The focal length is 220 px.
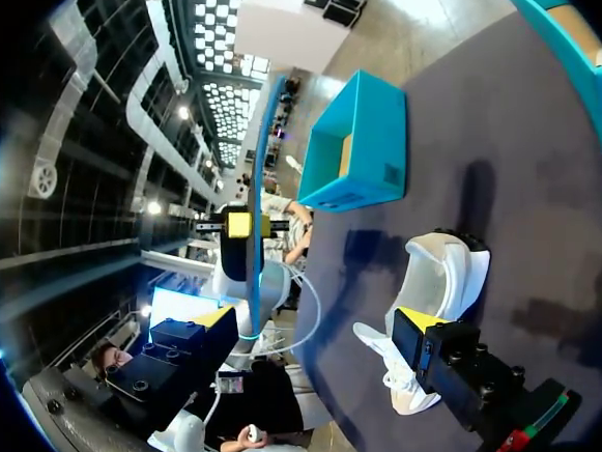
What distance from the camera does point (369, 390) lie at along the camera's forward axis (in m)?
0.370

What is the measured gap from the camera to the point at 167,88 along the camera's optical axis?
4.869 meters

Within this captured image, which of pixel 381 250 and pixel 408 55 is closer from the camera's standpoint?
pixel 381 250

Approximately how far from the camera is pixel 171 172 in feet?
22.356

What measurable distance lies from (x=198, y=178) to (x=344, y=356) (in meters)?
8.557

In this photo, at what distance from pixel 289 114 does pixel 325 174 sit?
7.628 metres

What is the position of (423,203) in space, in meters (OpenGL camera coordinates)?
(0.229, 0.043, -0.364)

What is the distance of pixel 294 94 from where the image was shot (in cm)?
706.0

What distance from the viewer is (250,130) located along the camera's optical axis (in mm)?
7446

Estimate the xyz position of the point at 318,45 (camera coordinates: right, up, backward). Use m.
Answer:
(0.335, 4.491, -4.023)

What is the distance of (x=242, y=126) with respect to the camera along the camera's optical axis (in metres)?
7.698

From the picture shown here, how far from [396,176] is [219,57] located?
7.940 metres

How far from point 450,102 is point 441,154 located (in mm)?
120

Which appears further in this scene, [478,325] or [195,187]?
[195,187]

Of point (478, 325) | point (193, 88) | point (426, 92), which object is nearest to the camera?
point (478, 325)

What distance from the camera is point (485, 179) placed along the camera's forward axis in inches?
9.16

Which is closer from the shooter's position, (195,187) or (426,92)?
(426,92)

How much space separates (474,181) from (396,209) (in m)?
0.200

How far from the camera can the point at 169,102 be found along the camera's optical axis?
5.326m

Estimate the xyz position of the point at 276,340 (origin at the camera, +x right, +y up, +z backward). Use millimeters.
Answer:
(-526, -2269, -3906)

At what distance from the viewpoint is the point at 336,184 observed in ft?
1.427

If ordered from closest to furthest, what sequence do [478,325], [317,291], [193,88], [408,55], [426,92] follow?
[478,325]
[426,92]
[317,291]
[408,55]
[193,88]

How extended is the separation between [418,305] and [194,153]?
9012 millimetres
